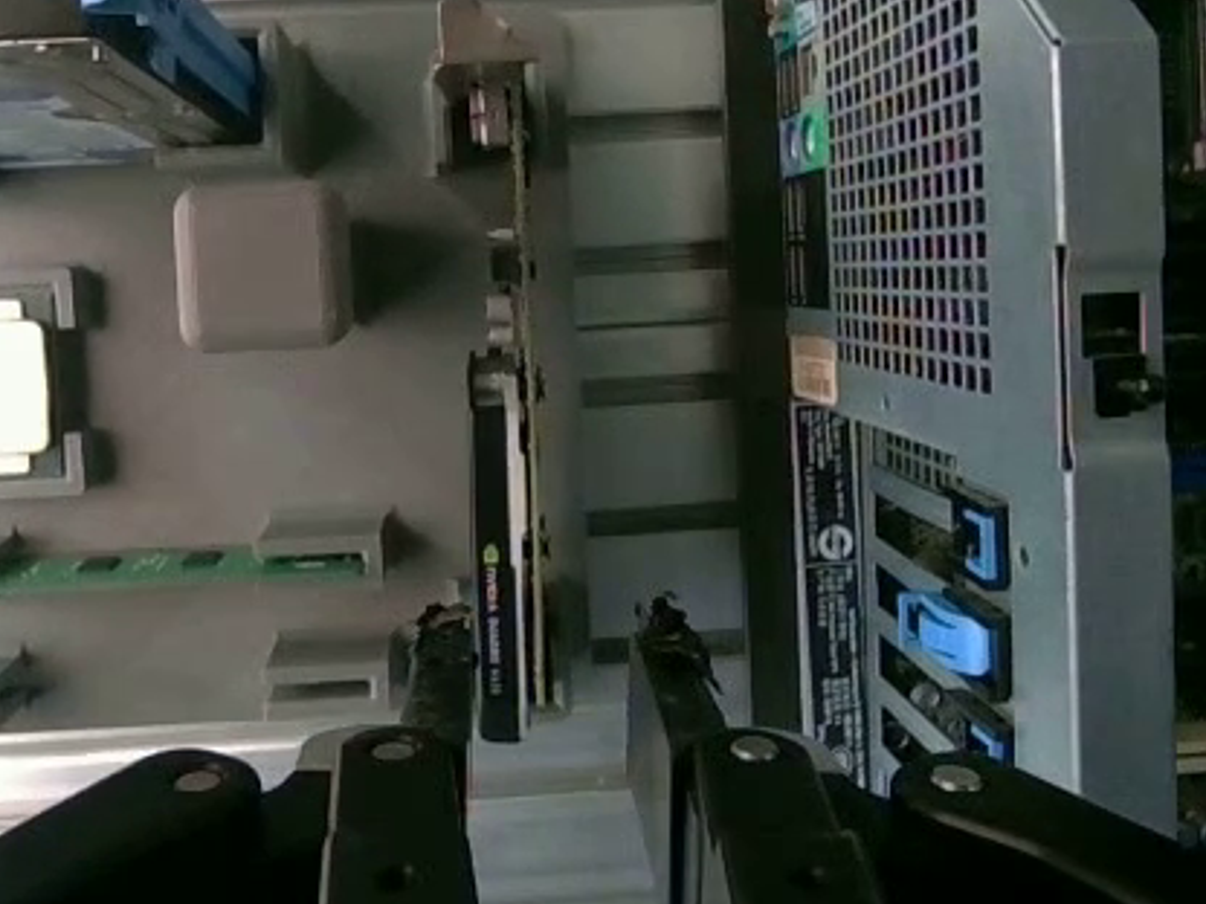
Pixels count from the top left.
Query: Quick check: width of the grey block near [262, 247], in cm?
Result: About 3.0 cm, judging by the image.
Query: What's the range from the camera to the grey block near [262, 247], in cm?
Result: Estimated at 19.8 cm.
